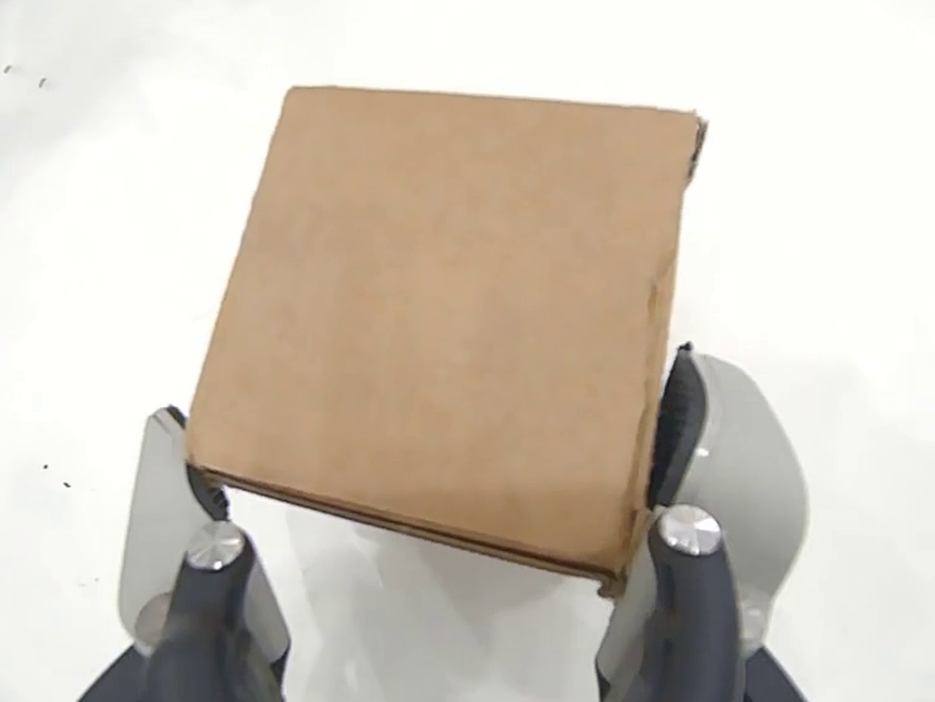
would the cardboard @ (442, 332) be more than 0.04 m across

Yes

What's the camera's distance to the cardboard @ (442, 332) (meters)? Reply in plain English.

Looks like 0.095 m.

